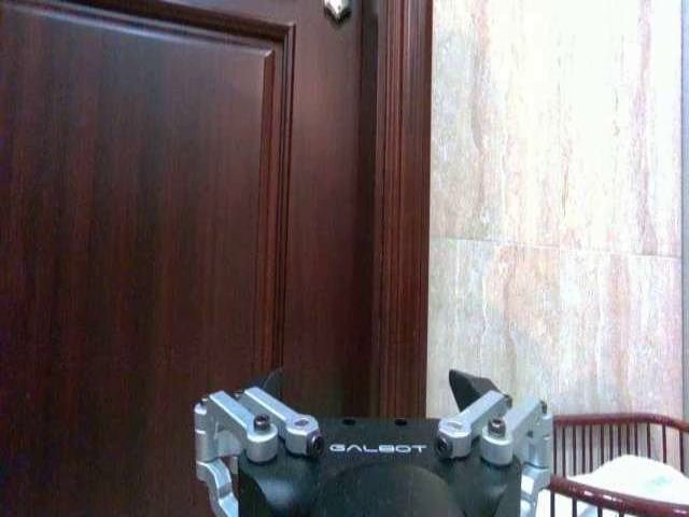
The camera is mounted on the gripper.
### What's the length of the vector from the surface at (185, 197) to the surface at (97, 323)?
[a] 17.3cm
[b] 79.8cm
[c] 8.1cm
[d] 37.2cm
a

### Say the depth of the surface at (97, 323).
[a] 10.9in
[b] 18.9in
b

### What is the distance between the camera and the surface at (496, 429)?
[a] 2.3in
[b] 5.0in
b

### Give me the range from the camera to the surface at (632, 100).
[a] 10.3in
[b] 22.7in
b

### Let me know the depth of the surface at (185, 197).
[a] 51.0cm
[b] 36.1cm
a

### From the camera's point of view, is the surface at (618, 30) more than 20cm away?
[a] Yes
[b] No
a

